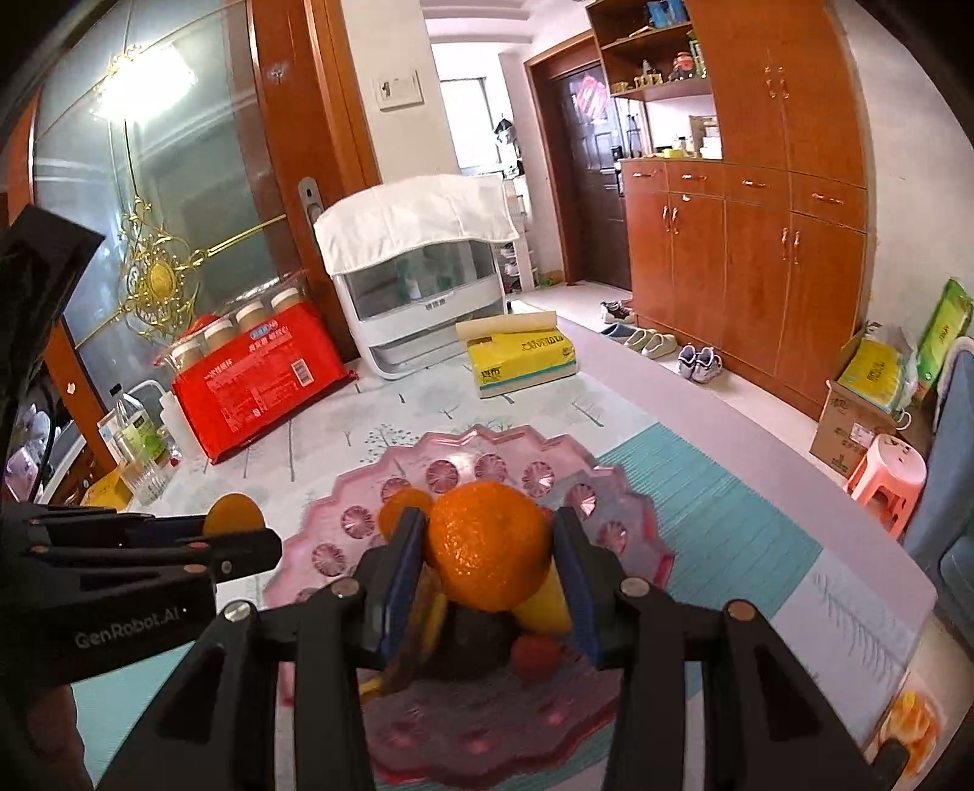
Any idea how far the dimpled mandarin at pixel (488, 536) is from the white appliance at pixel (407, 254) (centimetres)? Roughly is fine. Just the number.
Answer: 51
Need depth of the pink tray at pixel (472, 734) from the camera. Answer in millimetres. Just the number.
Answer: 149
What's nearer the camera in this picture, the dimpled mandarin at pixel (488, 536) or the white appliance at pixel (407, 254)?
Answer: dimpled mandarin
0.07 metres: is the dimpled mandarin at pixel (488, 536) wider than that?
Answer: Nope.
